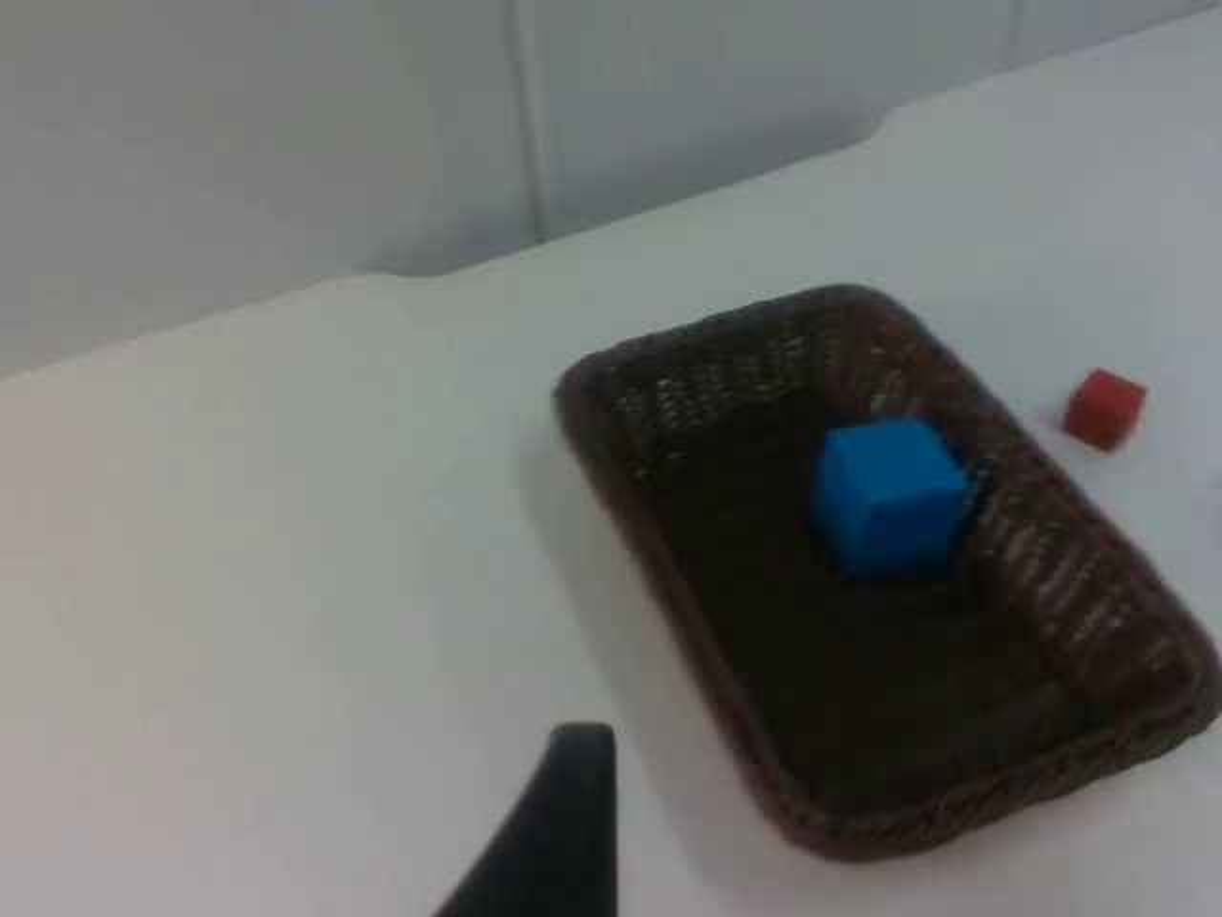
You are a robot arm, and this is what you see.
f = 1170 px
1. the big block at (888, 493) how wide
0.079 meters
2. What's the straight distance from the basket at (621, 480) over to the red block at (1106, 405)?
0.266 meters
